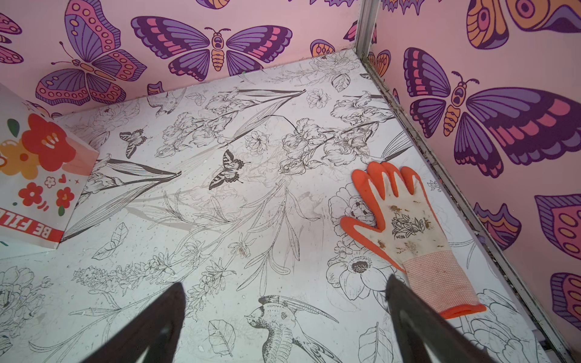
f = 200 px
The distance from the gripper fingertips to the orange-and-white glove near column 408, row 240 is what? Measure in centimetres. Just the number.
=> 26.6
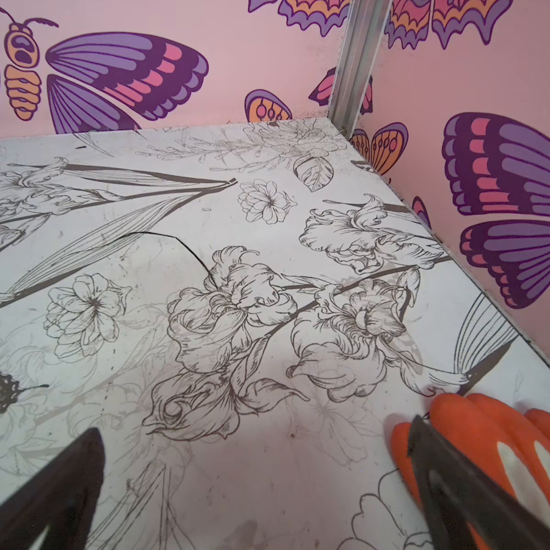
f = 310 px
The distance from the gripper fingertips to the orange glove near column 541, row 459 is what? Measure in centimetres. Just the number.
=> 15.5
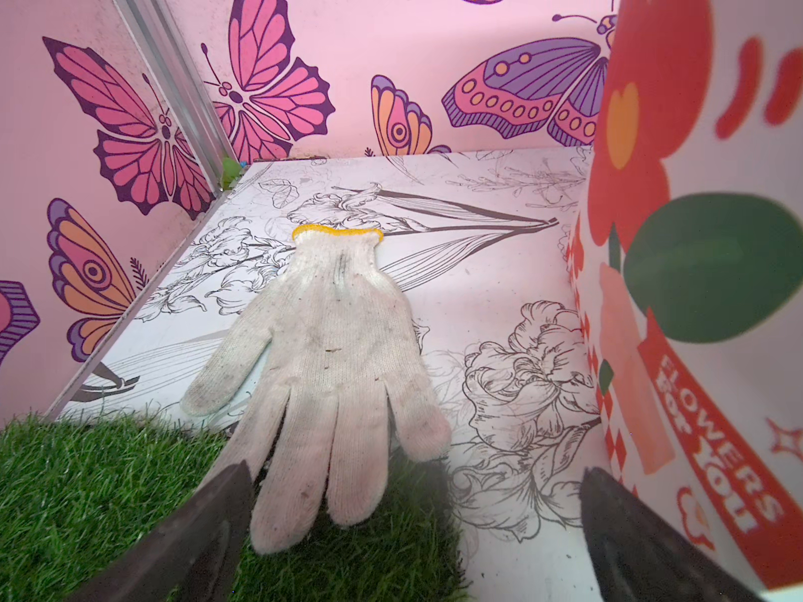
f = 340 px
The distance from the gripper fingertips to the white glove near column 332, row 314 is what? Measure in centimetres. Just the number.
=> 15.6
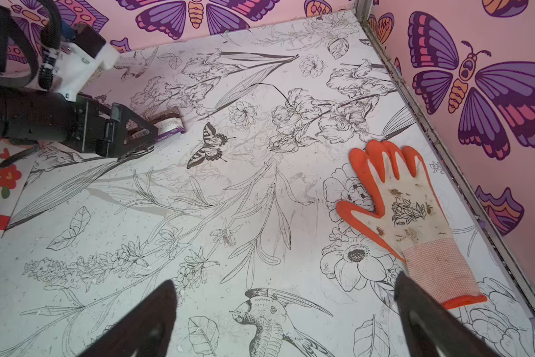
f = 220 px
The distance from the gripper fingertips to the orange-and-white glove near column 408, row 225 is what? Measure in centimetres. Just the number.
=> 25.8
